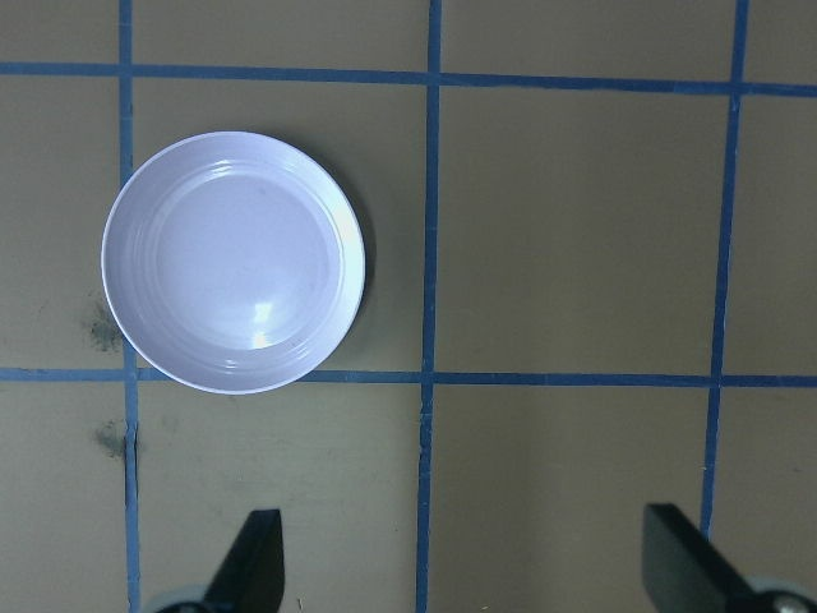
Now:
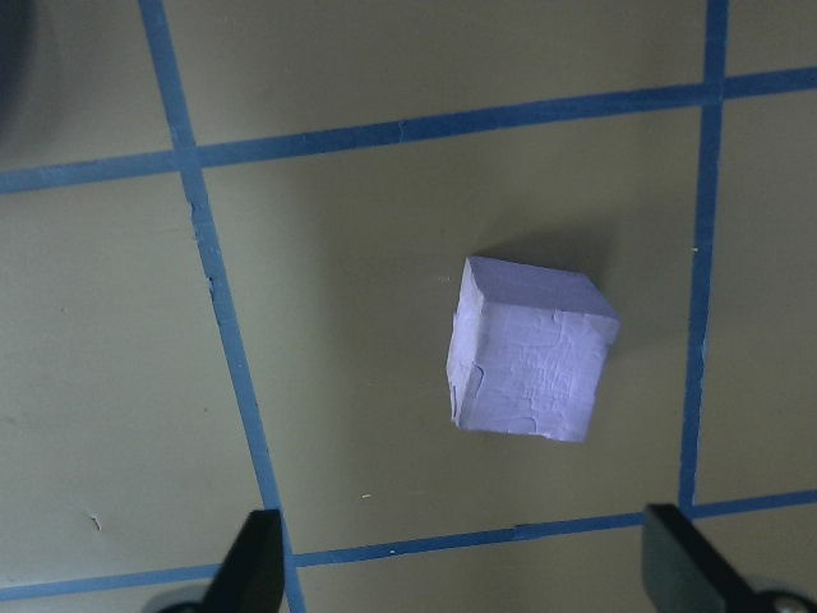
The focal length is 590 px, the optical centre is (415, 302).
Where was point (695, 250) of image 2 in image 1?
[704, 469]
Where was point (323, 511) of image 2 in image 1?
out of view
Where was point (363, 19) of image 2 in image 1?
[535, 321]
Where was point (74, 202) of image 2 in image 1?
[357, 392]
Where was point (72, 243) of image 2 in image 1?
[348, 415]
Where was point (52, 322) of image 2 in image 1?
[320, 460]
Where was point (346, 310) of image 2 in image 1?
[496, 477]
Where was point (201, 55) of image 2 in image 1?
[448, 327]
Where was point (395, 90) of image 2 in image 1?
[546, 357]
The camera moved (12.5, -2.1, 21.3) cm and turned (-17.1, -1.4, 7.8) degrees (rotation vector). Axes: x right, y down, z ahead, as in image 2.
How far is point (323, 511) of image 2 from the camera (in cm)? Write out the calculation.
Match in image 1: out of view, so can't triangulate
Estimated depth ≈ 34.3 cm
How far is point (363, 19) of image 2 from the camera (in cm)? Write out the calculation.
Match in image 1: (535, 321)
Lens distortion: small
Corrected for the turn = (535, 321) rotated by (17.1, 1.4, -7.8) degrees = (544, 123)
Disparity in x = 544 - 363 = 181 px
Pixels from centre = 544 - 415 = 129 px
Depth = (focal length * move right - pixels from centre * move ahead) / disparity = (590 * 12.5 - 129 * 21.3) / 181 = (7375 - 2747.7) / 181 = 4627.3 / 181 = 25.6 cm
